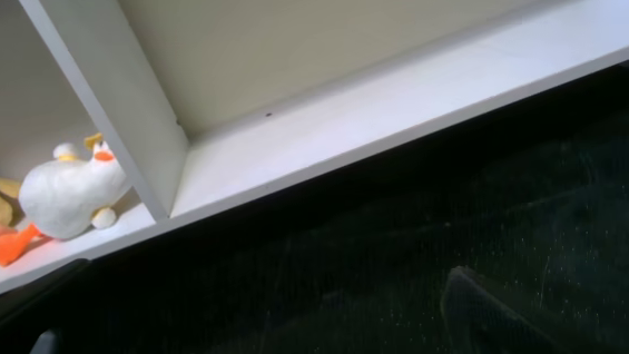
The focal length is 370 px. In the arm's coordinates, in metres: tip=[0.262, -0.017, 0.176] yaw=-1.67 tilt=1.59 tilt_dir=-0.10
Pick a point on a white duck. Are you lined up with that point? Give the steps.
White duck: pixel (74, 188)
Going straight down, the gripper lands: below the picture
Error right in the picture ≈ -0.216 m
Error up in the picture ≈ 0.211 m
Picture right, in the arm's axes = (cos(yaw), sin(yaw)) = (cos(-1.67), sin(-1.67)) = (-0.099, -0.995)
Picture up, in the arm's axes = (-sin(yaw), cos(yaw)) = (0.995, -0.099)
Move = error right * picture right + error up * picture up = -0.216 * (-0.099, -0.995) + 0.211 * (0.995, -0.099) = (0.231, 0.194) m
Goal = tip + move = (0.262, -0.017) + (0.231, 0.194) = (0.493, 0.177) m
Distance to move = sqrt(0.231^2 + 0.194^2) = 0.302 m
Lined up (within 0.02 m)? 0.302 >= 0.02, so no
